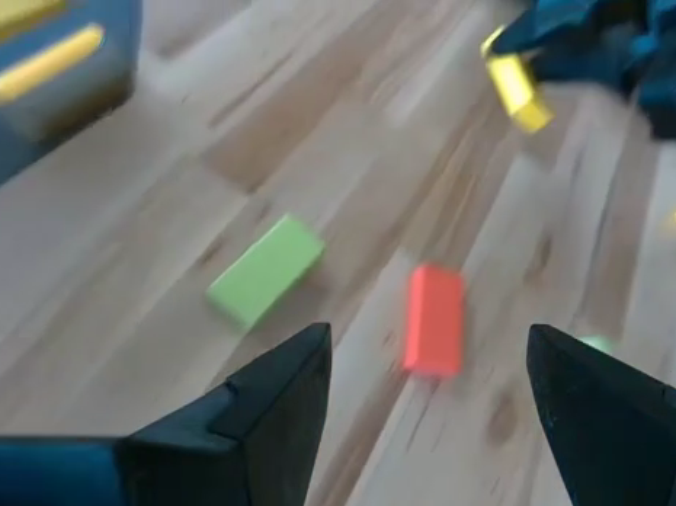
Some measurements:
(1) Making a collage where they overlap and the real depth order is kept, which of the red rectangular block @ (438,290) or the yellow block @ (53,60) goes in front?
Solution: the yellow block
(2) To crop this photo so the red rectangular block @ (438,290) stays in but the light green cube @ (266,271) is cut off, which side should I trim from, left or right?
Solution: left
(3) Would nudging the yellow block @ (53,60) a little to the right in the camera's view make the gap between the yellow block @ (53,60) and the gripper larger or smaller?
Solution: smaller
(4) Which way would a fan aimed from the red rectangular block @ (438,290) at the light green cube @ (266,271) push the air, right or left as seen by the camera?
Solution: left
